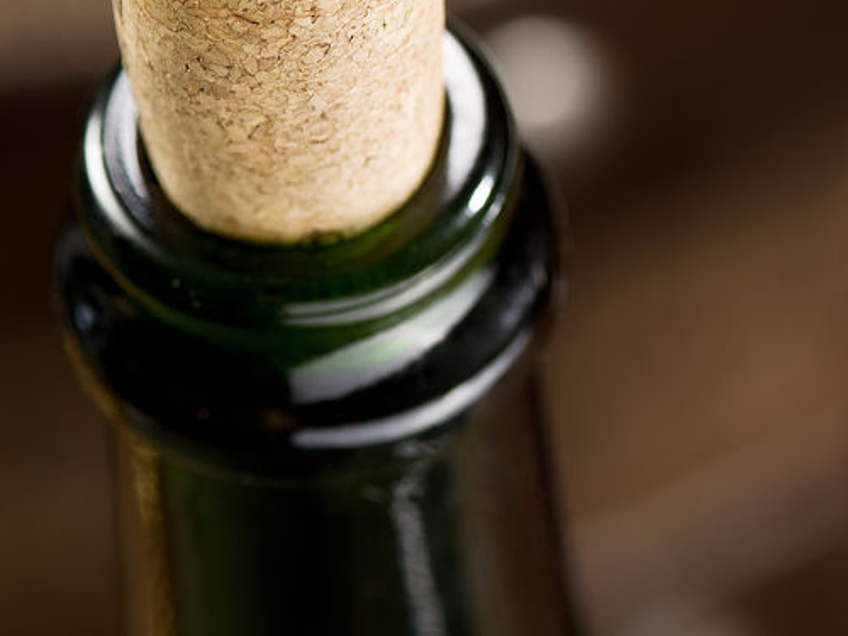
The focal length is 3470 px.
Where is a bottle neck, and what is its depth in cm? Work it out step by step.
Location: (307, 302)
Endpoints: (72, 334), (553, 262)
Span in the image = √((553 - 72)² + (334 - 262)²) = 486 px
Real span ≈ 3.1 cm
Distance = focal length × real span / span in the image = 3470 × 3.1 / 486 = 22.1 cm
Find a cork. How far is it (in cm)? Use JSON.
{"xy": [278, 12], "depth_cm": 20.0}
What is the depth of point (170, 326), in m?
0.218
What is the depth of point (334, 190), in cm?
21.2
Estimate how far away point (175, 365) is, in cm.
21.9
